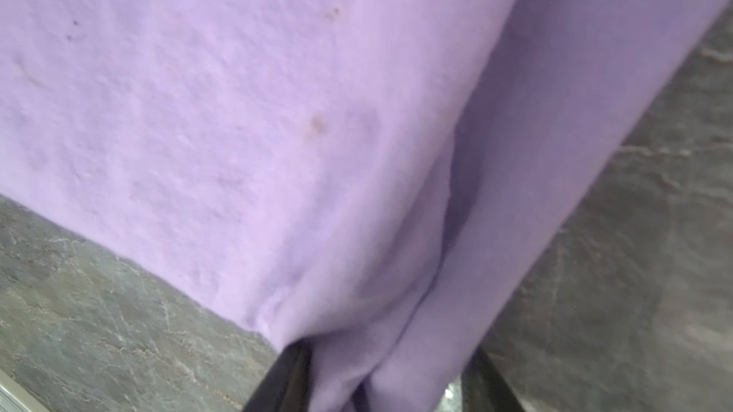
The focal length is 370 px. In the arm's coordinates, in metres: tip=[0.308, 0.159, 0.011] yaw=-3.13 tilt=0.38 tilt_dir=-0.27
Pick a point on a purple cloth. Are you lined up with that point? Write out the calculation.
Purple cloth: at (360, 410)
Where the gripper would land: (383, 366)
Gap right in the image ≈ -0.004 m
Gap up in the image ≈ -0.008 m
Image right, in the arm's axes = (cos(yaw), sin(yaw)) = (cos(-3.13), sin(-3.13)) = (-1.000, -0.012)
Image up, in the arm's axes = (-sin(yaw), cos(yaw)) = (0.012, -1.000)
Move = gap right × image right + gap up × image up = -0.004 × (-1.000, -0.012) + (-0.008) × (0.012, -1.000) = (0.004, 0.008) m
New position = tip + move = (0.308, 0.159) + (0.004, 0.008) = (0.312, 0.167) m
Distance to move = √(0.004² + 0.008²) = 0.009 m
Lined up (within 0.02 m)? 0.009 < 0.02, so yes
